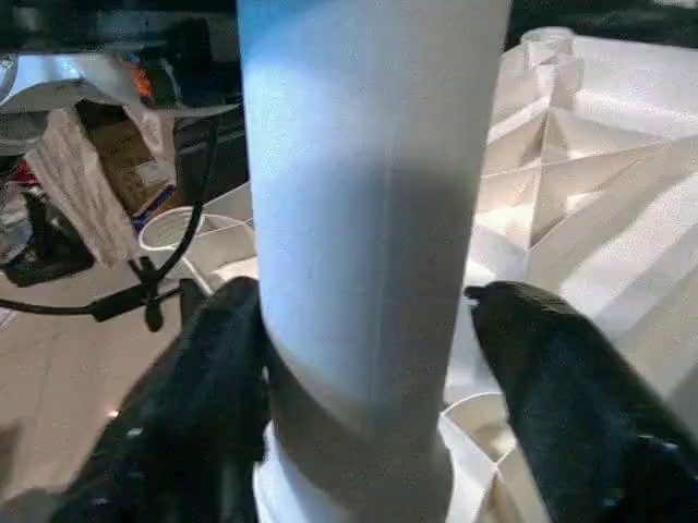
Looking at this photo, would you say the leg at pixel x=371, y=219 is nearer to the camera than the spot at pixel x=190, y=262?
Yes.
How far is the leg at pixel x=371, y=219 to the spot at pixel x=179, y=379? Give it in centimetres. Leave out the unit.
3.6
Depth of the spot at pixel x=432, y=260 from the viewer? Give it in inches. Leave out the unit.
2.5
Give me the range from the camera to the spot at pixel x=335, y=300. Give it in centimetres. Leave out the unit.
6.6
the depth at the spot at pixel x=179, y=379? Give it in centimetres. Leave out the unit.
6.1
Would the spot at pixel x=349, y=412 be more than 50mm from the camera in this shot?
Yes.
